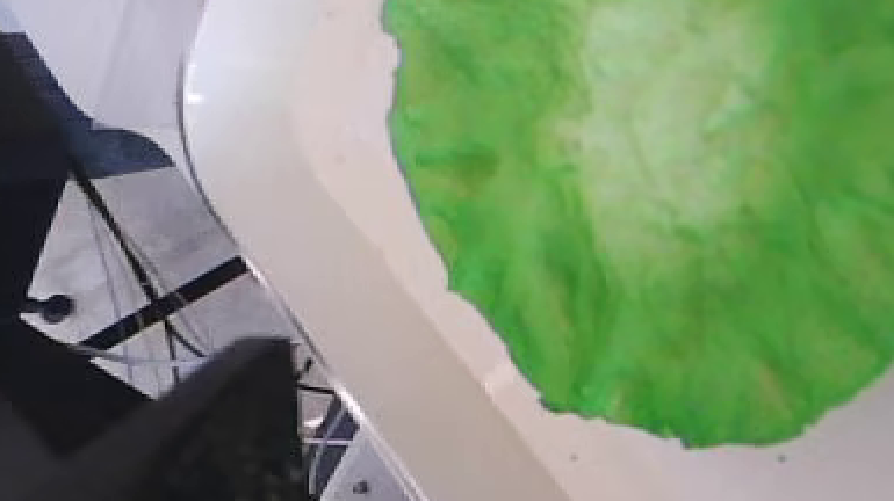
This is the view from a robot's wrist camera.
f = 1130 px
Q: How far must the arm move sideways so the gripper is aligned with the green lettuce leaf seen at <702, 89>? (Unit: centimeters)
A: Right by 1.6 cm.
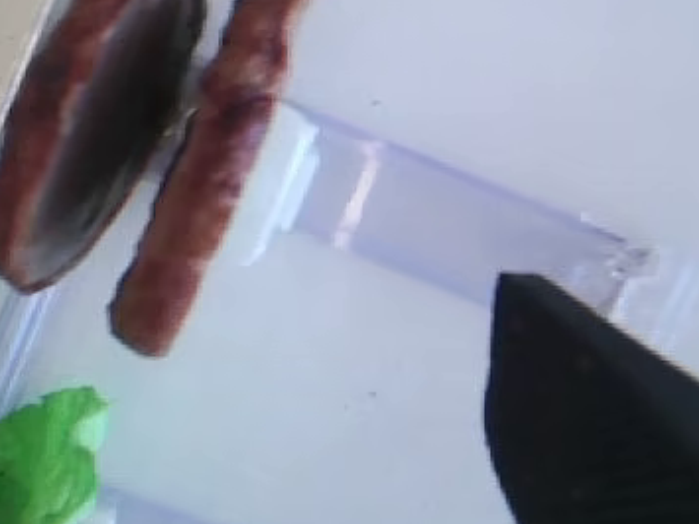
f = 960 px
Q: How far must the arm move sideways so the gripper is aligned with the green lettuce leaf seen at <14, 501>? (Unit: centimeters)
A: Left by 5.7 cm.
